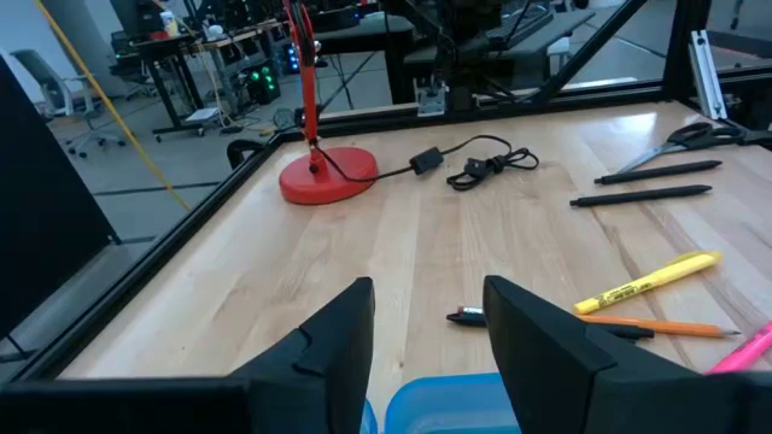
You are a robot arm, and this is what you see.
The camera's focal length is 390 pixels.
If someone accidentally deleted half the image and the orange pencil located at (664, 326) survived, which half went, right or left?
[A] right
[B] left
[B]

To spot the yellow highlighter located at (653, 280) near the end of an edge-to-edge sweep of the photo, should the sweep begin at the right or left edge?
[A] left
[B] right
[A]

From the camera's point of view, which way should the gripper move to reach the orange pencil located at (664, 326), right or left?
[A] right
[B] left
[A]

